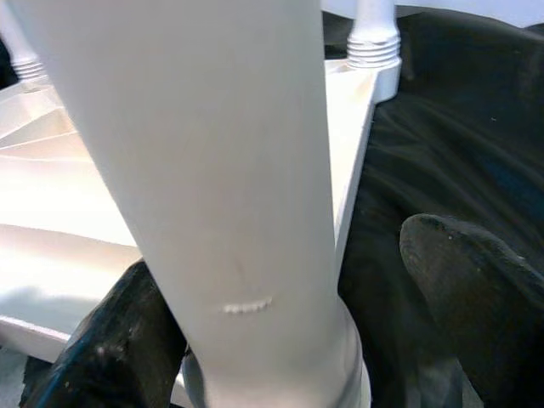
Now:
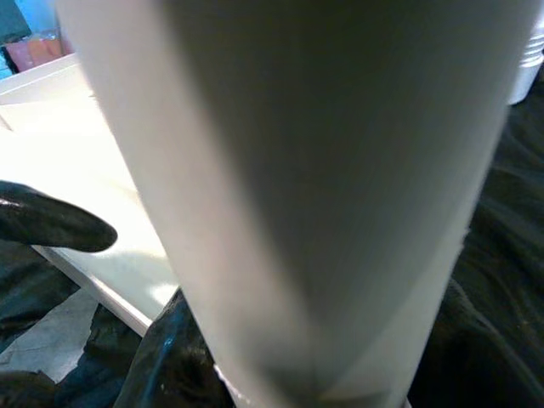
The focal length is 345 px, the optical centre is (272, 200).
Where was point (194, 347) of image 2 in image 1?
on the gripper
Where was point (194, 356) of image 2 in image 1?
on the gripper
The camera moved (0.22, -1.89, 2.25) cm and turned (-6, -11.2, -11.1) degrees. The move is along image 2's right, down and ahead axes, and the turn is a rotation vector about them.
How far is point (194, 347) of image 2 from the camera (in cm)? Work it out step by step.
Match in image 1: it moves with the camera, so can't triangulate
Estimated depth ≈ 6.2 cm
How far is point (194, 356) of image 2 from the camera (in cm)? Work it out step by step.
Match in image 1: it moves with the camera, so can't triangulate
Estimated depth ≈ 6.2 cm
